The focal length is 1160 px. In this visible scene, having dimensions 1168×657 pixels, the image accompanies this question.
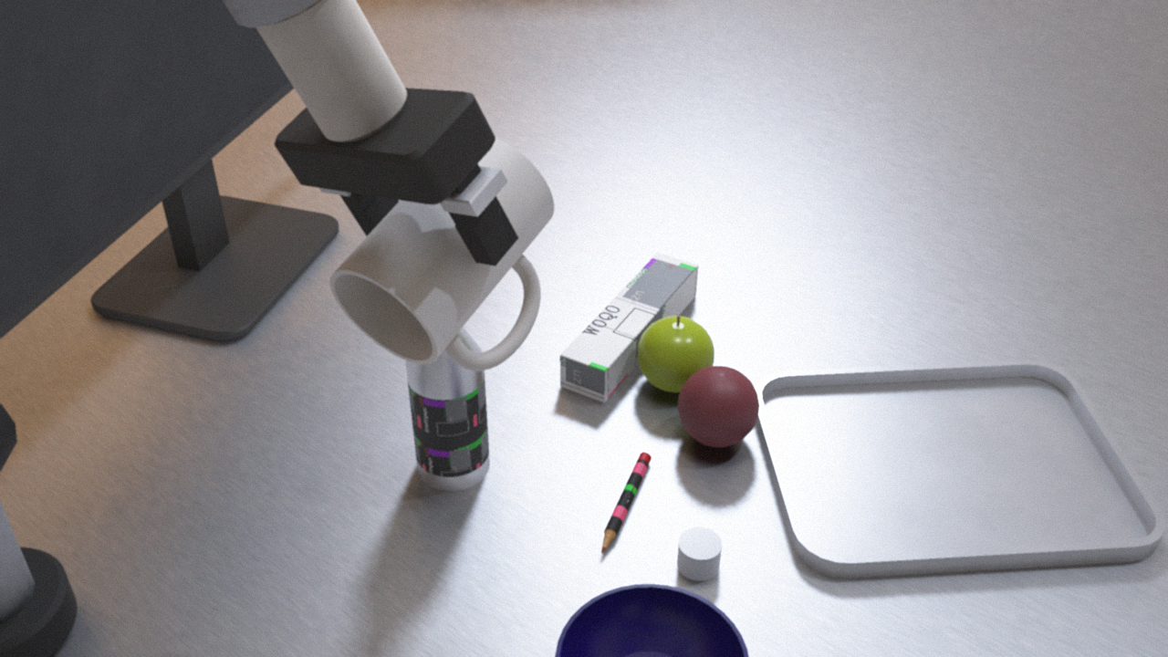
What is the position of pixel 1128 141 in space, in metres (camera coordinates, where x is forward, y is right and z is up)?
(1.392, 0.651, 0.223)

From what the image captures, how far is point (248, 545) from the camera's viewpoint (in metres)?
0.88

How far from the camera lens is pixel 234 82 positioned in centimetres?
112.4

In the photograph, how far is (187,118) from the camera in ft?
3.48

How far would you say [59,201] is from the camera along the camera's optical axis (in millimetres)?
920

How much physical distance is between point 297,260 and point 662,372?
0.41m

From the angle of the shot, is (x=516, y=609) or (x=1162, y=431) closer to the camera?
(x=516, y=609)

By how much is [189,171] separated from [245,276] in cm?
11.7

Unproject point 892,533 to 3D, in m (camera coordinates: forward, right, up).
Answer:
(0.884, 0.235, -0.156)

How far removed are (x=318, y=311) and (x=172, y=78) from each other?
0.25 m

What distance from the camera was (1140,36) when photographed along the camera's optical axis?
1641 millimetres

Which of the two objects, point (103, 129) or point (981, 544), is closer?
point (981, 544)

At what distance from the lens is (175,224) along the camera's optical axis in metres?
1.12

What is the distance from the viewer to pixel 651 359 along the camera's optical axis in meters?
0.99

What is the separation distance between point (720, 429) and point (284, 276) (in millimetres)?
475

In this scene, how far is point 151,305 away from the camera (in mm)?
1101

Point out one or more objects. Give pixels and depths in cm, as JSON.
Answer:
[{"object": "bottle", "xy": [449, 421], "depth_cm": 87.7}, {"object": "box", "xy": [626, 326], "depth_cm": 103.5}]

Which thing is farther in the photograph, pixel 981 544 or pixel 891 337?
pixel 891 337
